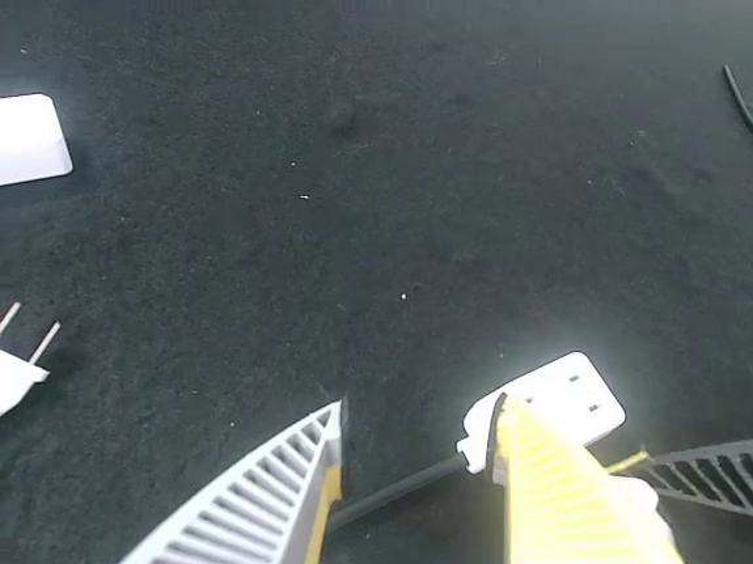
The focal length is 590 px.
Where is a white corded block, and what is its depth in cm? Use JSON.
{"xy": [33, 147], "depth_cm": 23.7}
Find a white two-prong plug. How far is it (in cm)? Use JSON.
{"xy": [18, 373], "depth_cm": 19.0}
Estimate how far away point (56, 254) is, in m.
0.221
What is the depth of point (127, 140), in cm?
25.7
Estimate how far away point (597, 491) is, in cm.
9.1
